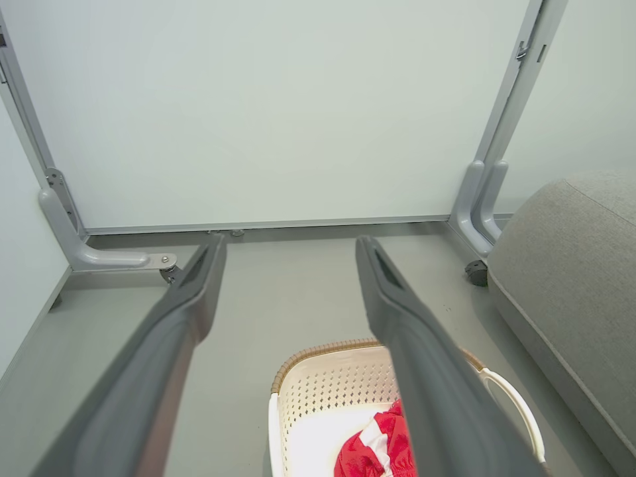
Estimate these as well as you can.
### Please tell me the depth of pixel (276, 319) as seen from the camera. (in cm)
66.7

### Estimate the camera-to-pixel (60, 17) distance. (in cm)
46.4

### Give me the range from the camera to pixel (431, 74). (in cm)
66.8

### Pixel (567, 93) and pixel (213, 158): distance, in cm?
79.7

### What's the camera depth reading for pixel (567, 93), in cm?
75.3

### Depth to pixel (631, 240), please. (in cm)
44.9

